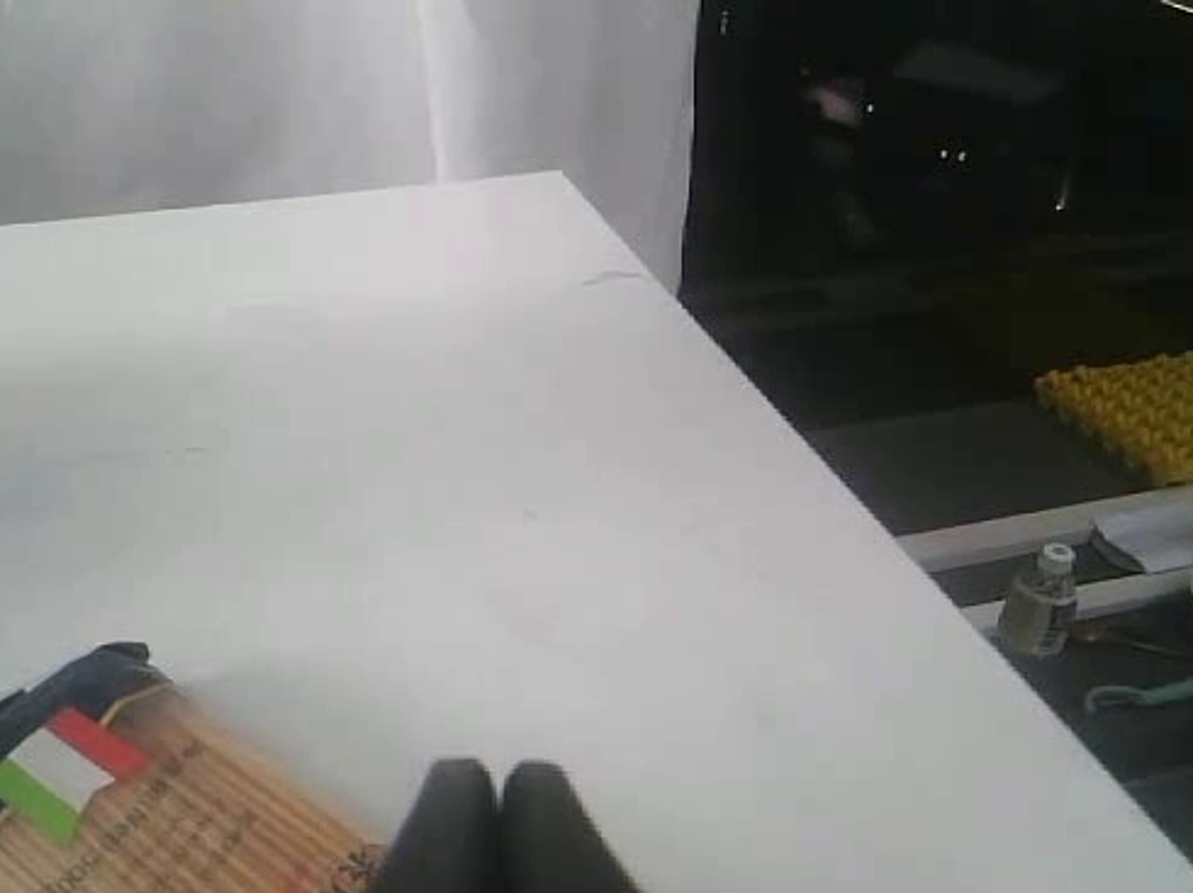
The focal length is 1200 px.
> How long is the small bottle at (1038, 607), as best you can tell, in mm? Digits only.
99
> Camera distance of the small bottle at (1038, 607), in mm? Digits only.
1022
